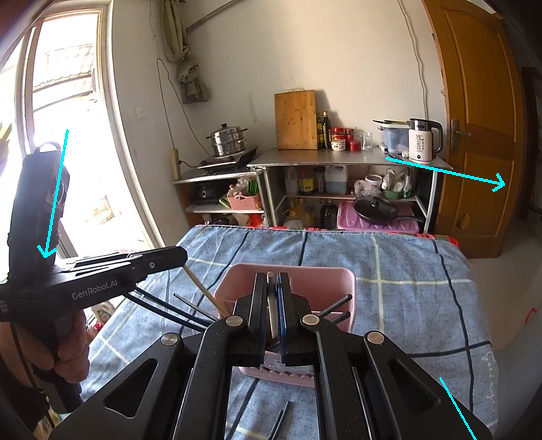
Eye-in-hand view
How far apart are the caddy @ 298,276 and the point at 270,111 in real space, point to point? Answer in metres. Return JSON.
{"result_m": 1.49}
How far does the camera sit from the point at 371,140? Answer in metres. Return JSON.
{"result_m": 1.16}
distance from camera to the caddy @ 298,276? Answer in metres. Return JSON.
{"result_m": 0.24}
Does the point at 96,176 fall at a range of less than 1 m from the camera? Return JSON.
{"result": false}
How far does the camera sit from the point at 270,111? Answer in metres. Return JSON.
{"result_m": 1.41}
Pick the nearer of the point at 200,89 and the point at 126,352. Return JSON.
{"result": "point at 126,352"}
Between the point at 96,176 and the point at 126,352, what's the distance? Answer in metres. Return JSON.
{"result_m": 3.30}
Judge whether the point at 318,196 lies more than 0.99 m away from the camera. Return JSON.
{"result": true}
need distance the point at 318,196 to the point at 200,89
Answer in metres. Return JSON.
{"result_m": 1.32}
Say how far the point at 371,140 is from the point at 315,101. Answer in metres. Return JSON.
{"result_m": 0.46}
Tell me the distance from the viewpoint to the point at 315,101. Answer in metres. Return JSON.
{"result_m": 1.22}
